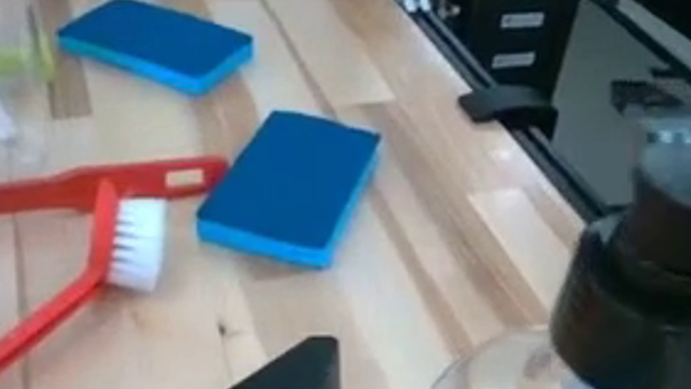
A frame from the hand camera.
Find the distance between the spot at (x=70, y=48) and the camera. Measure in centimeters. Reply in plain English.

51.6 cm from the camera.

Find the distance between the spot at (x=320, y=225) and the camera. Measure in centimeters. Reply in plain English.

38.1 cm from the camera.

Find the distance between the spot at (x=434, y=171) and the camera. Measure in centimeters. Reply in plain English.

44.3 cm from the camera.

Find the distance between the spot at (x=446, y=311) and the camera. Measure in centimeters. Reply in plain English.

35.7 cm from the camera.

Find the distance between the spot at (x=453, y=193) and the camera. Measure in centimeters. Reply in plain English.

42.8 cm from the camera.

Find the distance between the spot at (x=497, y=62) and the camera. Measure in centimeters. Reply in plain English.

78.4 cm from the camera.

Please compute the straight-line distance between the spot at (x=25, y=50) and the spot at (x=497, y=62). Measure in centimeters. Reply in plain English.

roughly 50.0 cm

